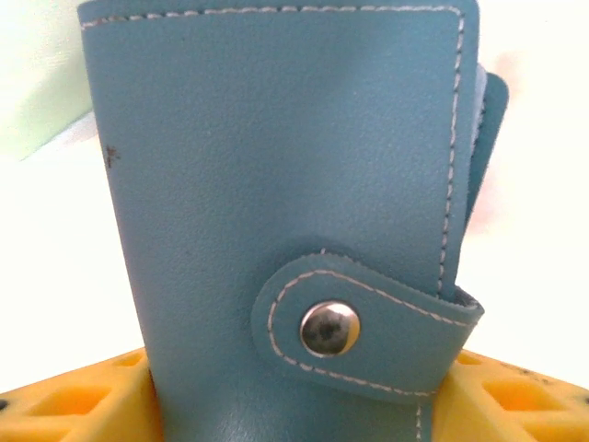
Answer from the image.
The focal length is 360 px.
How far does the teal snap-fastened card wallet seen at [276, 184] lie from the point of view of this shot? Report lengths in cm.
5.6
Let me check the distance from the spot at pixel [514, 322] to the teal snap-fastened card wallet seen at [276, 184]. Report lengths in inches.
4.4
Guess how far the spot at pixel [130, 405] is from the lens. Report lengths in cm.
6.5
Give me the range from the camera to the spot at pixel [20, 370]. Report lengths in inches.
6.2
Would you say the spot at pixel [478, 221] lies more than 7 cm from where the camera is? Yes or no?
yes
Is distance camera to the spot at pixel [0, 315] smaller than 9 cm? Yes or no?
no
